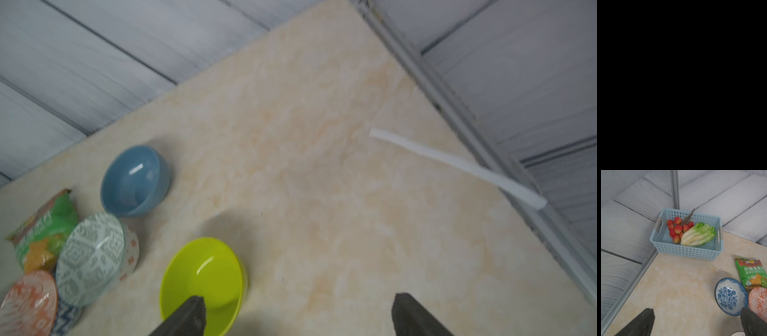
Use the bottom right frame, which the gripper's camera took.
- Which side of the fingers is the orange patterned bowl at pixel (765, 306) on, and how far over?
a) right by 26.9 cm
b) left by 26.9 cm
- a
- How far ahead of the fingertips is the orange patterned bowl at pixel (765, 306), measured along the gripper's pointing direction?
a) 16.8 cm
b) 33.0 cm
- a
